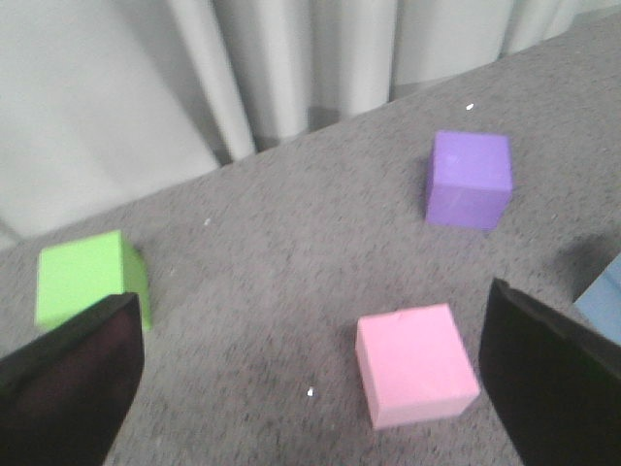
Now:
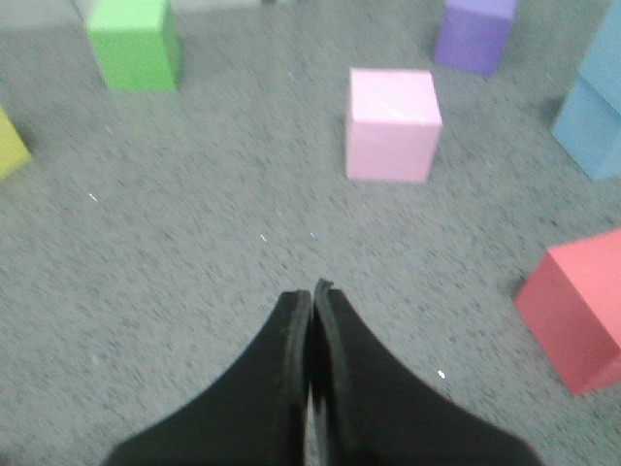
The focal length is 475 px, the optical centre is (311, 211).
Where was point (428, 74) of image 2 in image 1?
[443, 306]
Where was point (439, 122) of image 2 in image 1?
[476, 392]
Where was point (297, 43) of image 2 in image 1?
[271, 219]
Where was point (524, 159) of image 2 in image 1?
hidden
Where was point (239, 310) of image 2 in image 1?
out of view
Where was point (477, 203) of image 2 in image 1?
hidden
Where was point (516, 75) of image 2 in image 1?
[516, 218]
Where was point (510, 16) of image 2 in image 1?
[507, 183]
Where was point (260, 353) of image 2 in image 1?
on the gripper
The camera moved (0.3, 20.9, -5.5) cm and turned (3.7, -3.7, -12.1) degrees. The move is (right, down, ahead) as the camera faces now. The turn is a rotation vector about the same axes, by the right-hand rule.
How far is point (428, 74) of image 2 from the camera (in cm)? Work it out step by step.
In image 1: (443, 306)
Lens distortion: small
Without the rotation = (443, 306) rotated by (-3.7, 3.7, 12.1) degrees = (452, 370)
Disparity in y = 370 − 74 = 296 px
Pixels from centre = 370 − 211 = 159 px
Depth = (focal length × move down − pixels from centre × move ahead) / disparity = (475 × 20.9 − 159 × (-5.5)) / 296 = (9927.5 − (-874.5)) / 296 = 10802 / 296 = 36.5 cm
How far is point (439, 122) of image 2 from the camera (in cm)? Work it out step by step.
In image 1: (476, 392)
Lens distortion: small
Without the rotation = (476, 392) rotated by (-3.7, 3.7, 12.1) degrees = (469, 468)
Disparity in y = 468 − 122 = 346 px
Pixels from centre = 468 − 211 = 257 px
Depth = (focal length × move down − pixels from centre × move ahead) / disparity = (475 × 20.9 − 257 × (-5.5)) / 346 = (9927.5 − (-1413.5)) / 346 = 11341 / 346 = 32.8 cm
